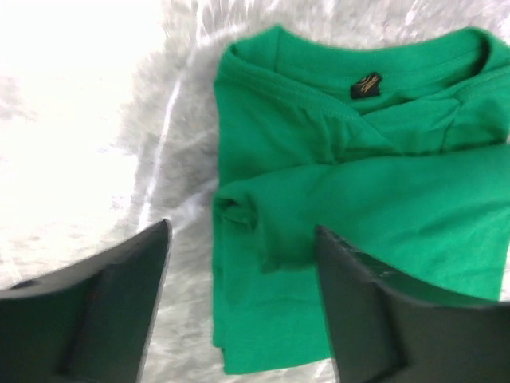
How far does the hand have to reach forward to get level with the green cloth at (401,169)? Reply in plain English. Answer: 5.3 centimeters forward.
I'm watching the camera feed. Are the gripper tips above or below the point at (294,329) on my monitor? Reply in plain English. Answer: The gripper tips appear above the point at (294,329) in the frame.
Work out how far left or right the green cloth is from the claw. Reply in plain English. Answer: 9.6 centimeters right to line up with the green cloth.
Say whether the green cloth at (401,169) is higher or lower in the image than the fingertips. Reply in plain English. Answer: The green cloth at (401,169) is higher in the image.
